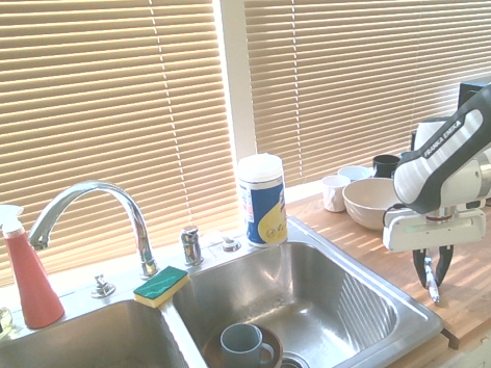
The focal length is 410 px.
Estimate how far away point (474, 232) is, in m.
0.799
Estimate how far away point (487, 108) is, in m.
0.493
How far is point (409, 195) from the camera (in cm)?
63.3
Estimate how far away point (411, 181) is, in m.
0.624
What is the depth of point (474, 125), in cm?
51.2
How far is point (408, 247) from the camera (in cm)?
79.7
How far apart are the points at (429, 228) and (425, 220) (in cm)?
2.1
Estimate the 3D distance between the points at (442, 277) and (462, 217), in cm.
13.9
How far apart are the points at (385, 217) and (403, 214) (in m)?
0.033
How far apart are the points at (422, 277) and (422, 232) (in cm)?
10.6
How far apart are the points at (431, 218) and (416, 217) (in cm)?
2.7
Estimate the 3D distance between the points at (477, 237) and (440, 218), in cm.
10.2
